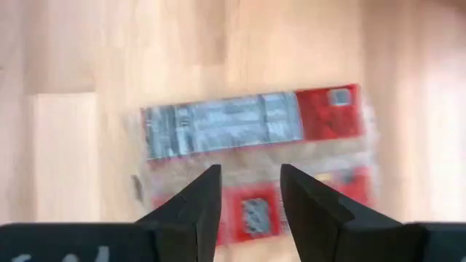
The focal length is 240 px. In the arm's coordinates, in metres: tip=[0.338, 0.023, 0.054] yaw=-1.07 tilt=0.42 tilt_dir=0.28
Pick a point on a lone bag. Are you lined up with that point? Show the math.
Lone bag: pixel (251, 138)
Where the gripper would land: (235, 160)
Offset right in the image: about 0.013 m
Offset up in the image: about 0.018 m
Image right, in the arm's axes = (cos(yaw), sin(yaw)) = (cos(-1.07), sin(-1.07)) = (0.480, -0.877)
Image up, in the arm's axes = (-sin(yaw), cos(yaw)) = (0.877, 0.480)
Move = offset right * image right + offset up * image up = 0.013 * (0.480, -0.877) + 0.018 * (0.877, 0.480) = (0.022, -0.003) m
Target = tip + move = (0.338, 0.023) + (0.022, -0.003) = (0.360, 0.020) m
Length of the move = sqrt(0.022^2 + (-0.003)^2) = 0.022 m
Lined up (within 0.02 m)? 0.022 >= 0.02, so no
